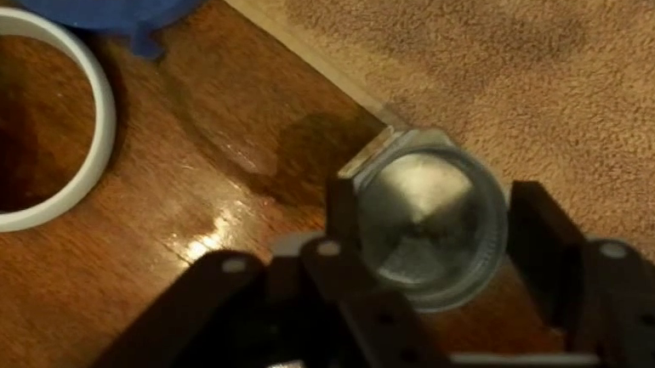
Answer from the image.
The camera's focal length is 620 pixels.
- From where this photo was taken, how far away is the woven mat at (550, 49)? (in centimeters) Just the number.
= 28.7
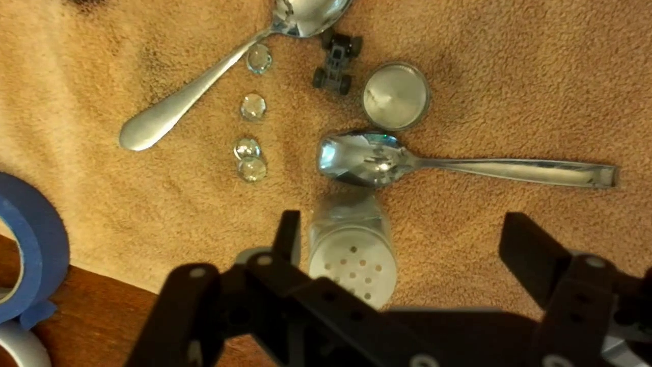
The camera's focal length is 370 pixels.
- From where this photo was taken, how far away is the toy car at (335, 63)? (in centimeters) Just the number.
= 23.8
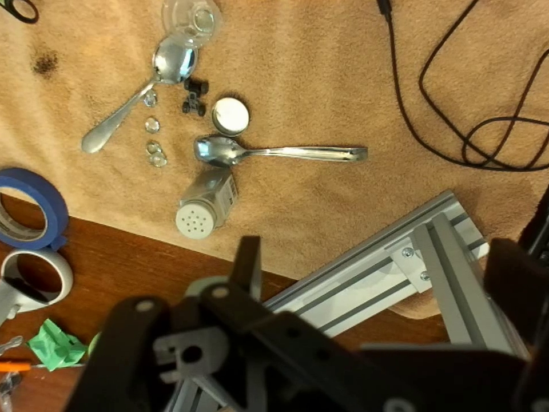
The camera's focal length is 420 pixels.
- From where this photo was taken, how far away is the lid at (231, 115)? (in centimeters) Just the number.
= 48.4
